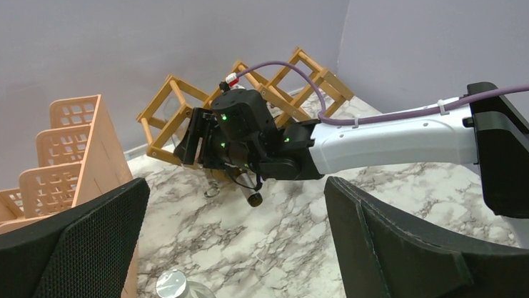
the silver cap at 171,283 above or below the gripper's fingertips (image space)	below
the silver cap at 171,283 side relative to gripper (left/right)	left
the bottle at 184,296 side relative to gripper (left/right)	left
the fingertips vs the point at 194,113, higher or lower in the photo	lower
